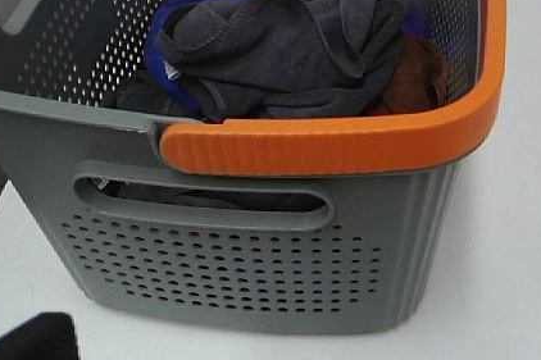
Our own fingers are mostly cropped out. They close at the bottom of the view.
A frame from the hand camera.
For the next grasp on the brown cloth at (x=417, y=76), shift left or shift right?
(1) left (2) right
2

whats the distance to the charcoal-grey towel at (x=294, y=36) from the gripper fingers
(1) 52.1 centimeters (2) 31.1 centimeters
2

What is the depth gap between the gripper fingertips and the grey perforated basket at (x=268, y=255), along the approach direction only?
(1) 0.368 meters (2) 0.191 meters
2

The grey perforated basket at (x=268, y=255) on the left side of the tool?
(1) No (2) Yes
2

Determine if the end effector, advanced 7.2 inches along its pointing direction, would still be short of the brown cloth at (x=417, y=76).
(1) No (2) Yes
2

